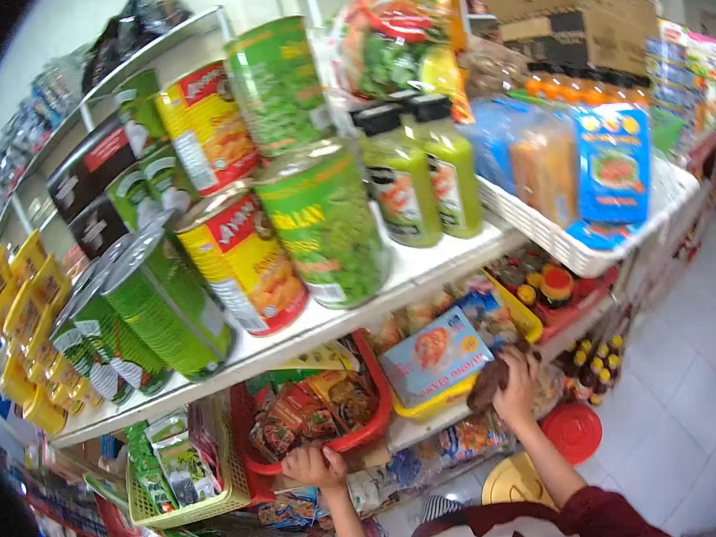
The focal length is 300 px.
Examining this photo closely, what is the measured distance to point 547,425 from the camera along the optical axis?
90.0 centimetres

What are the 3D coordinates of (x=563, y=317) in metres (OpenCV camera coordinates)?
(0.387, 0.098, 0.457)

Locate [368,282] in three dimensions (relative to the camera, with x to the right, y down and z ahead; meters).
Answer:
(0.008, 0.011, 0.228)

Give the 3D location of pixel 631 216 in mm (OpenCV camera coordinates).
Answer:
(223, -43, 161)

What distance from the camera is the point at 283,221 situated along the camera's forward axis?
0.193 metres

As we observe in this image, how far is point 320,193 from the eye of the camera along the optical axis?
18.2 cm

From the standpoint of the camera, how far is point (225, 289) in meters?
0.210

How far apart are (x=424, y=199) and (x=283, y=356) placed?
17.7cm

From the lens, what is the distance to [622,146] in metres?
0.149

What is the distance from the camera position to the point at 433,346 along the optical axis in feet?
1.550

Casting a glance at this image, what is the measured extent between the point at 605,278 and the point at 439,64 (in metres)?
0.585

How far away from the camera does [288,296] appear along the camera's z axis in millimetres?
231

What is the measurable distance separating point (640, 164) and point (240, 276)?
32.8 centimetres

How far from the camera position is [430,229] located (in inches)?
9.86

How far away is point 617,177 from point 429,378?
40.6 cm

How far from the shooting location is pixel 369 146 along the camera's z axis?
0.225 metres

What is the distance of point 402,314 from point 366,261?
1.194ft

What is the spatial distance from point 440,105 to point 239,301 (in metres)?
0.218
